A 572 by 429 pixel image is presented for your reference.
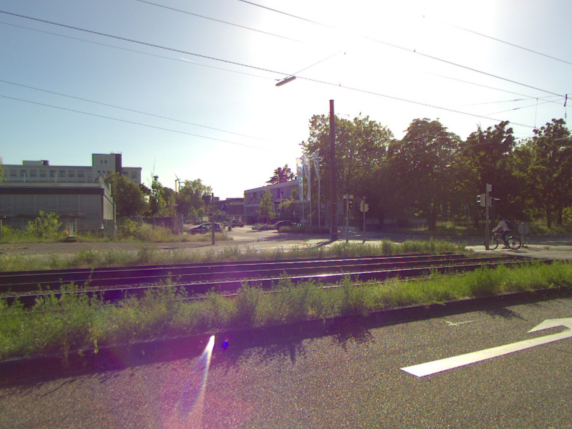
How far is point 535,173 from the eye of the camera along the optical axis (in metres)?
47.8

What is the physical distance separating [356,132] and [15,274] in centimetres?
5729

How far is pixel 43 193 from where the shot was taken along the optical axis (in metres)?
41.5

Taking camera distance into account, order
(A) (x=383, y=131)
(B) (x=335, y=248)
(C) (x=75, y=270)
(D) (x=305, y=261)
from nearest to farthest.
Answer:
(C) (x=75, y=270)
(D) (x=305, y=261)
(B) (x=335, y=248)
(A) (x=383, y=131)

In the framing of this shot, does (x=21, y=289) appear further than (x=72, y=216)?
No

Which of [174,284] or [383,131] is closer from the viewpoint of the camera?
[174,284]

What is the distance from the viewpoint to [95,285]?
8339 millimetres

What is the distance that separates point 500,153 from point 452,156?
18.1ft

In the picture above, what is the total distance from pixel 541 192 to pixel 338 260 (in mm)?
49606

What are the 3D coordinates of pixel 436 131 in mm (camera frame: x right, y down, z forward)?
(16936, -9086, 48717)

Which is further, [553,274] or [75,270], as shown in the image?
[75,270]

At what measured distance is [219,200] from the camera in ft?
117

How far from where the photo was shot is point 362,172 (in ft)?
220

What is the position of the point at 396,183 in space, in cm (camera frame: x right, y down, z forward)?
(1277, -346, 4985)

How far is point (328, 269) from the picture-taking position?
38.2 ft

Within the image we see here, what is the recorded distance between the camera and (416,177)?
149 ft

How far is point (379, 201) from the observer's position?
165ft

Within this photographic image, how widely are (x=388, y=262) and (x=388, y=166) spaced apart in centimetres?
3779

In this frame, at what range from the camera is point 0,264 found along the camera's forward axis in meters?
10.3

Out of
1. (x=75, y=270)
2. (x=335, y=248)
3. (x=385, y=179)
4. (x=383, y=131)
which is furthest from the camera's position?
(x=383, y=131)

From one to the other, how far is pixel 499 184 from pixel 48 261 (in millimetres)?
45106

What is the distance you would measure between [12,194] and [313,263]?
38594mm

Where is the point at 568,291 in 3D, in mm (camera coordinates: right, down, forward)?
(5672, 1493, 8764)
